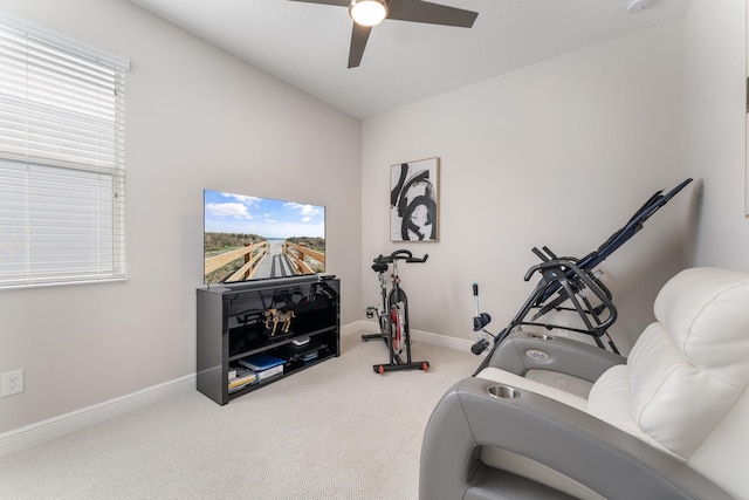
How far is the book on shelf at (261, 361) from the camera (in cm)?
247.9
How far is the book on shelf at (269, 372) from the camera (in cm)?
239.3
